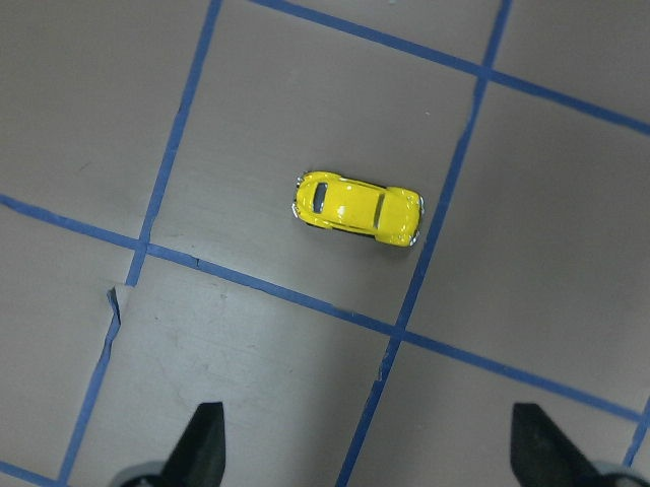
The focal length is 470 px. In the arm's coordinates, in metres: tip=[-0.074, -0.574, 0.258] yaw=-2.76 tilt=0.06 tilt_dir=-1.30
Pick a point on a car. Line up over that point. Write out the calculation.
Car: at (330, 202)
Spot straight below the gripper: (339, 296)
Offset right in the image ≈ -0.008 m
Offset up in the image ≈ 0.083 m
Image right, in the arm's axes = (cos(yaw), sin(yaw)) = (cos(-2.76), sin(-2.76)) = (-0.928, -0.372)
Image up, in the arm's axes = (-sin(yaw), cos(yaw)) = (0.372, -0.928)
Move = offset right · image right + offset up · image up = -0.008 · (-0.928, -0.372) + 0.083 · (0.372, -0.928) = (0.038, -0.074) m
Goal = tip + move = (-0.074, -0.574) + (0.038, -0.074) = (-0.036, -0.648) m
Length of the move = √(0.038² + (-0.074)²) = 0.083 m
Lined up before moving (within 0.02 m)? 0.083 ≥ 0.02, so no
